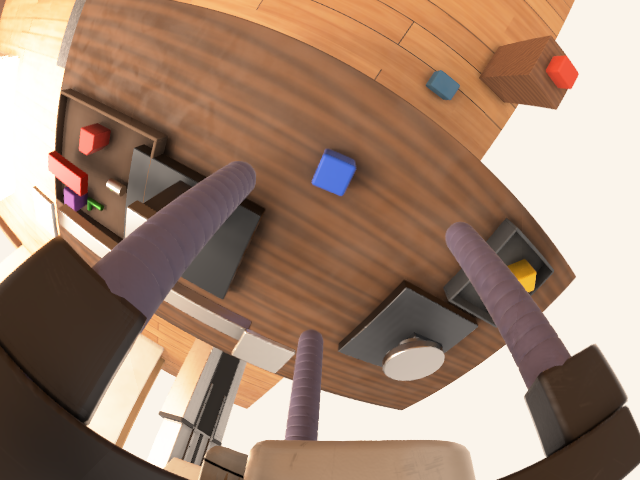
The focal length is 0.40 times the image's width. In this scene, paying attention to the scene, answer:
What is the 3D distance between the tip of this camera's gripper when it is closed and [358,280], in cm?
19.1

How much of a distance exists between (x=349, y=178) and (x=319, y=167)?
0.03 meters

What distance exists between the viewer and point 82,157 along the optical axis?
0.26 metres

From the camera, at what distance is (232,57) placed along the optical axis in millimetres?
201

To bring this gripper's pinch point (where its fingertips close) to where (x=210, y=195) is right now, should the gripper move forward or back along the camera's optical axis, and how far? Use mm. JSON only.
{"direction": "back", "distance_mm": 65}

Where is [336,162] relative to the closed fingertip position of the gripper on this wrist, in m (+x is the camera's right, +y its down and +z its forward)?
(0.004, -0.077, 0.079)

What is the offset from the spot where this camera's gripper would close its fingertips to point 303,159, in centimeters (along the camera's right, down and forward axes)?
(-2.7, -9.0, 11.1)

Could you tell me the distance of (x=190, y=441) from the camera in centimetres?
58.3

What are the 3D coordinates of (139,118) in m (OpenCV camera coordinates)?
(-0.219, -0.148, 0.235)

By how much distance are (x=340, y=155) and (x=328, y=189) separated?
0.118 feet

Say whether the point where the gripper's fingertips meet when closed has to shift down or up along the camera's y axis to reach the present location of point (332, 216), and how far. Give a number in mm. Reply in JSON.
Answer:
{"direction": "up", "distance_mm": 35}

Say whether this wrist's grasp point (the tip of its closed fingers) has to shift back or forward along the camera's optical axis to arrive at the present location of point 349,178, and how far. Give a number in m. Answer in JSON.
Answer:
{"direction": "forward", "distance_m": 0.085}

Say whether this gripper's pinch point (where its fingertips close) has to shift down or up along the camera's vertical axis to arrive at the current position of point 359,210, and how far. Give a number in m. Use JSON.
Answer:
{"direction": "up", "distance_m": 0.041}

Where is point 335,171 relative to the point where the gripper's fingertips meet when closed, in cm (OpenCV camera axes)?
(0.3, -7.0, 8.3)

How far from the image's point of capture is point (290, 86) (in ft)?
0.70

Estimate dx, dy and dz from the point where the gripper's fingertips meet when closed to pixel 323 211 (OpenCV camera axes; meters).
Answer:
(-0.007, -0.040, 0.139)

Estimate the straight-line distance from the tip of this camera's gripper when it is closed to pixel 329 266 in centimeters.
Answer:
17.6

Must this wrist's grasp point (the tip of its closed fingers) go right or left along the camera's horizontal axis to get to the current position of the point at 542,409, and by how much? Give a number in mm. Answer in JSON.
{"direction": "right", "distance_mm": 50}

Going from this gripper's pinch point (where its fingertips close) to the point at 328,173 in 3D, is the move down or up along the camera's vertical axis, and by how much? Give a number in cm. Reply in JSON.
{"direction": "up", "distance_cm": 6.8}

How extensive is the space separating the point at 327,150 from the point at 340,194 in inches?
1.73
